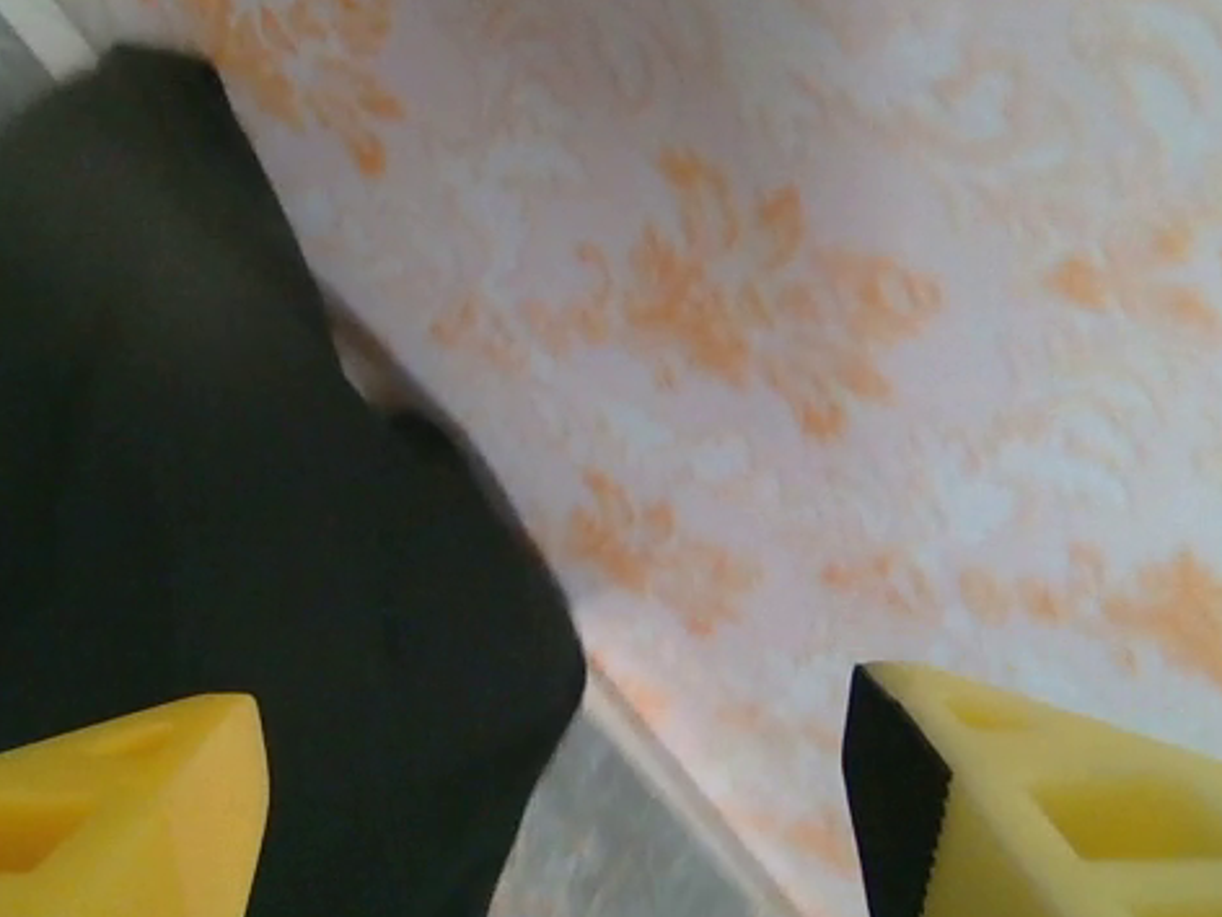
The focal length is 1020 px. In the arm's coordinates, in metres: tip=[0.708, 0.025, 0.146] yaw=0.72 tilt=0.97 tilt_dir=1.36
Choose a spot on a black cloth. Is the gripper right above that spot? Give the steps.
Black cloth: pixel (81, 483)
Where the gripper would land: (45, 584)
Gap right in the picture ≈ 0.005 m
Gap up in the picture ≈ 0.017 m
Picture right, in the arm's axes = (cos(yaw), sin(yaw)) = (cos(0.72), sin(0.72)) = (0.752, 0.659)
Picture up, in the arm's axes = (-sin(yaw), cos(yaw)) = (-0.659, 0.752)
Move = gap right · picture right + gap up · picture up = 0.005 · (0.752, 0.659) + 0.017 · (-0.659, 0.752) = (-0.007, 0.016) m
New position = tip + move = (0.708, 0.025) + (-0.007, 0.016) = (0.701, 0.041) m
Distance to move = √((-0.007)² + 0.016²) = 0.017 m
Lined up (within 0.02 m)? 0.017 < 0.02, so yes
